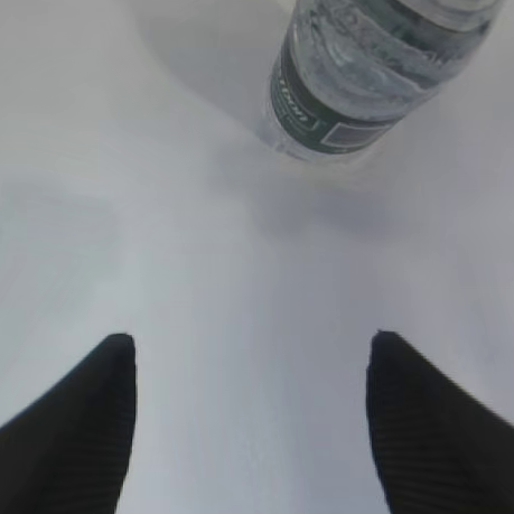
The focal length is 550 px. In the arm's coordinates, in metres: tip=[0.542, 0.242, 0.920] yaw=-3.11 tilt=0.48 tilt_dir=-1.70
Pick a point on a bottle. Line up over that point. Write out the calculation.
Bottle: at (372, 46)
Going straight down, the gripper lands at: (222, 325)
Gap right in the picture ≈ 0.035 m
Gap up in the picture ≈ 0.085 m
Picture right, in the arm's axes = (cos(yaw), sin(yaw)) = (cos(-3.11), sin(-3.11)) = (-1.000, -0.032)
Picture up, in the arm's axes = (-sin(yaw), cos(yaw)) = (0.032, -1.000)
Move = gap right × picture right + gap up × picture up = 0.035 × (-1.000, -0.032) + 0.085 × (0.032, -1.000) = (-0.032, -0.086) m
Target = tip + move = (0.542, 0.242) + (-0.032, -0.086) = (0.510, 0.156) m
Length of the move = √((-0.032)² + (-0.086)²) = 0.092 m
Lined up to begin with (within 0.02 m)? 0.092 ≥ 0.02, so no
